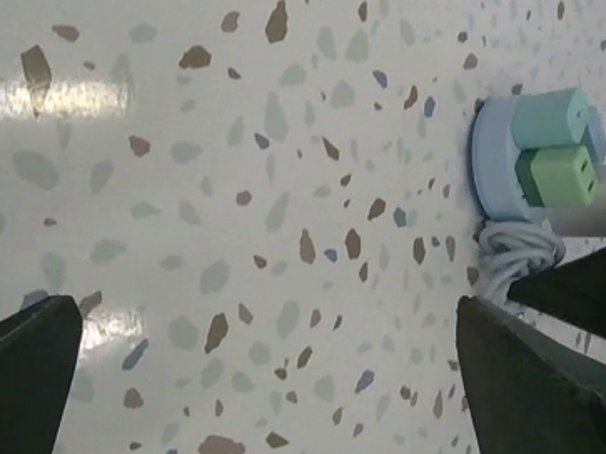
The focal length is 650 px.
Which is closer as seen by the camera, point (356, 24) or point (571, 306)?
point (356, 24)

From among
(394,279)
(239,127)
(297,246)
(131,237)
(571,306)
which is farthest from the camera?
(571,306)

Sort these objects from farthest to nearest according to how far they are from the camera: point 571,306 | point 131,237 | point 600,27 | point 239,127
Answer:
point 600,27, point 571,306, point 239,127, point 131,237

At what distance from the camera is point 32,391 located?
0.402 feet

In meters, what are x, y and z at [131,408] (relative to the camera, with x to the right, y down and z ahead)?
(-0.077, 0.081, 0.294)

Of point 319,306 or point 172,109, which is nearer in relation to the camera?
point 172,109

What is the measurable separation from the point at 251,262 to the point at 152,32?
0.408ft

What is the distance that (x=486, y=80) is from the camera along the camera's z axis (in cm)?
50.0

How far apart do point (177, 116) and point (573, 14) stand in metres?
0.467

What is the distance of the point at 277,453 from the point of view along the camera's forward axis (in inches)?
14.31

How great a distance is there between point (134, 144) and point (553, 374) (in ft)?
0.743

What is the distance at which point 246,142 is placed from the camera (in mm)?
331

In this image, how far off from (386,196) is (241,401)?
6.28 inches

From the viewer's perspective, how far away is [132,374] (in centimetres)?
29.4

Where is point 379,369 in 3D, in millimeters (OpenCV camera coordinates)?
(49, 92, 424)

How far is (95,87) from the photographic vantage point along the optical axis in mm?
270

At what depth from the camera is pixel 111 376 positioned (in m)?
0.285

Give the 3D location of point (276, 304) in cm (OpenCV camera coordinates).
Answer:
(-1.5, 4.2, 35.4)

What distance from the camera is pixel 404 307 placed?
0.440m

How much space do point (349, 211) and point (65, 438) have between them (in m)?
0.200

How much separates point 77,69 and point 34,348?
0.557 ft

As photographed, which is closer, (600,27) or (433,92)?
(433,92)

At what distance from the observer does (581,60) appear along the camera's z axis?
0.628 meters
